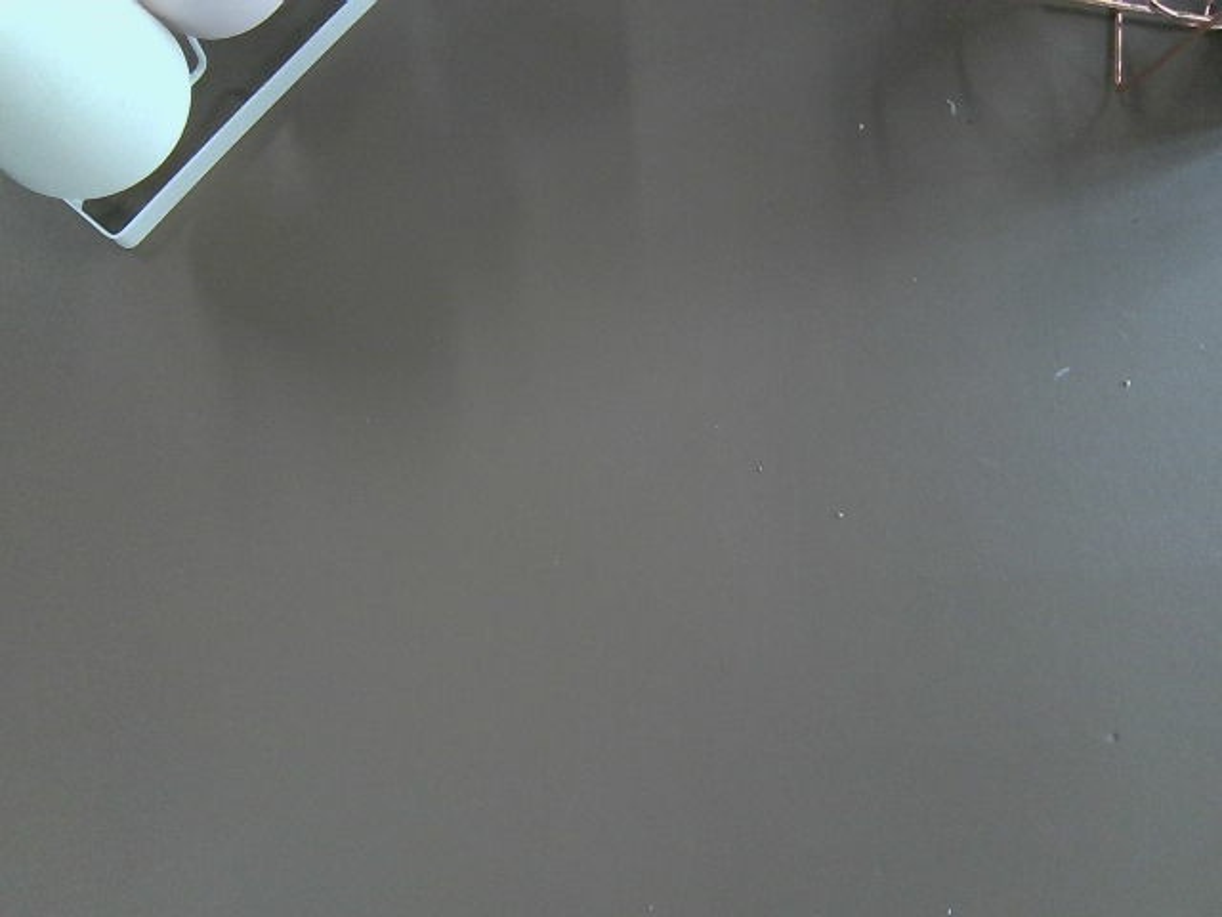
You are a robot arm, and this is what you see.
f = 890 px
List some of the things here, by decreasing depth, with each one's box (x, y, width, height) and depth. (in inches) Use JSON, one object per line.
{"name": "white dish rack", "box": [67, 0, 309, 248], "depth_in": 15.2}
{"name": "white mug", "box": [0, 0, 191, 199], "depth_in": 11.0}

